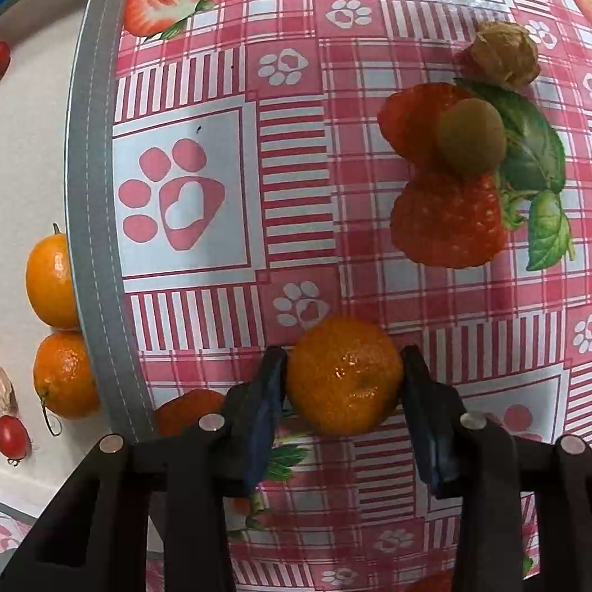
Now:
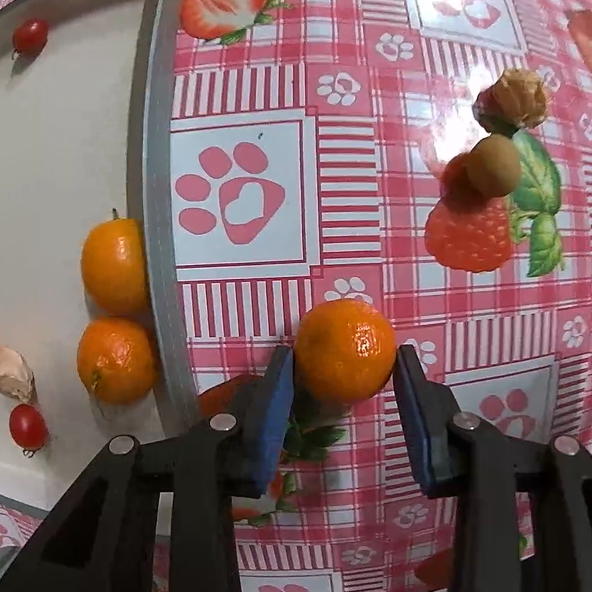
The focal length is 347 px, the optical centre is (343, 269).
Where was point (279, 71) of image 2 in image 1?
[218, 58]
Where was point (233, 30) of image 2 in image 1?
[174, 23]
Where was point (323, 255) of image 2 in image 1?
[270, 257]
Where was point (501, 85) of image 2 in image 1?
[478, 41]
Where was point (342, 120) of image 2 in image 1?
[287, 101]
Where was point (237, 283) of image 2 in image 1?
[182, 292]
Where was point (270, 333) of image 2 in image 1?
[220, 346]
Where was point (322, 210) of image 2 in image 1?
[265, 206]
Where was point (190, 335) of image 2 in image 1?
[142, 348]
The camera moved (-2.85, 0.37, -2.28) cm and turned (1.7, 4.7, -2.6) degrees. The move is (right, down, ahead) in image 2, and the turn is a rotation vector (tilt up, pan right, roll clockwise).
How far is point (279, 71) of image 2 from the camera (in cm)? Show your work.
Match in image 1: (218, 58)
Lens distortion: too large to triangulate
Estimated depth ≈ 14.1 cm
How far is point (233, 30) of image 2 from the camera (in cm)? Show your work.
Match in image 1: (174, 23)
Lens distortion: too large to triangulate
Estimated depth ≈ 13.7 cm
